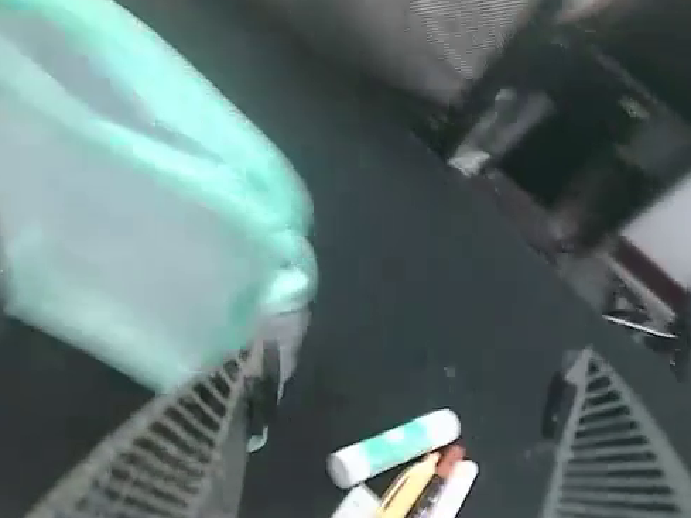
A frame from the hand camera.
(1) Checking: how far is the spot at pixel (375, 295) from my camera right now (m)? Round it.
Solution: 0.41 m.
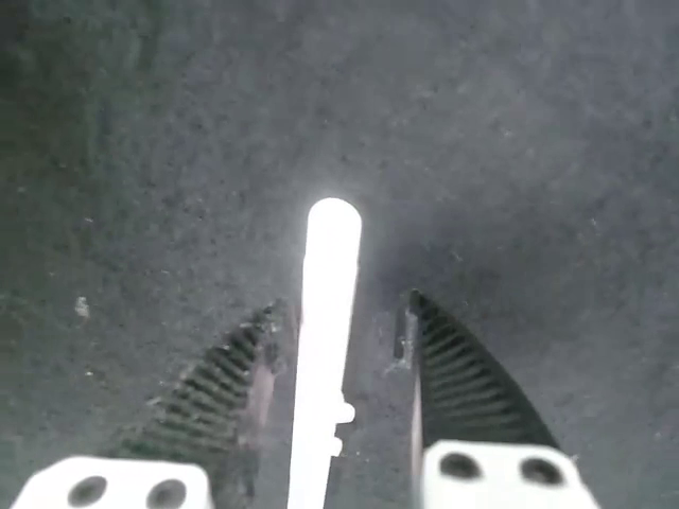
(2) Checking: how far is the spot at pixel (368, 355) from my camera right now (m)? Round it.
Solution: 0.15 m.
